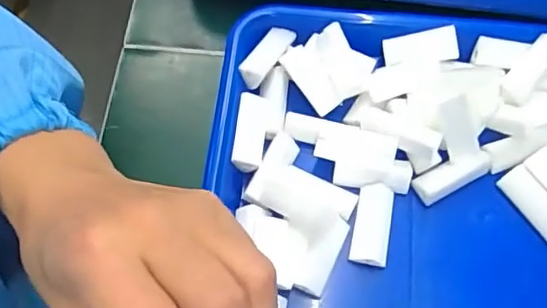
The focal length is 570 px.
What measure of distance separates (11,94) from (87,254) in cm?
12.1

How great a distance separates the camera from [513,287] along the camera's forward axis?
32.0 cm

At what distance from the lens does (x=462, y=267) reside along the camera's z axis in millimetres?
325

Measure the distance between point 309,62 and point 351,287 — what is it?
0.142 meters

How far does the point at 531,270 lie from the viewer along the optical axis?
322 millimetres

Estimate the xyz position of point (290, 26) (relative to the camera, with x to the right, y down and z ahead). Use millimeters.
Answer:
(11, -83, 370)

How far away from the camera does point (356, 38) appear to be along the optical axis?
371mm

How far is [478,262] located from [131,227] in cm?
21.2

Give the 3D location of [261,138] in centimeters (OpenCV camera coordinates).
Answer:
(-0.8, -0.9, 34.4)

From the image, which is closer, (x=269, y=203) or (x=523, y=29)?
(x=269, y=203)

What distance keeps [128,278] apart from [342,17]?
0.238m

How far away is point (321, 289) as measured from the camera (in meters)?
0.312

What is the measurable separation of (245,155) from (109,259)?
0.148 meters

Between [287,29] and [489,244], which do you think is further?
[287,29]

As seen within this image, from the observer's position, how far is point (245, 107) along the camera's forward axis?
34.4 centimetres

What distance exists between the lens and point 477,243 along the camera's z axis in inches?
13.01

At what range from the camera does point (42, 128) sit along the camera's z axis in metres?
0.276

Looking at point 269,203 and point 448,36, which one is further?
point 448,36

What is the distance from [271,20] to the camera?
370 mm

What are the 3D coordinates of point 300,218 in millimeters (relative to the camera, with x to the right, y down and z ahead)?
(15, 36, 314)

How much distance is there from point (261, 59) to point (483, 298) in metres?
0.191
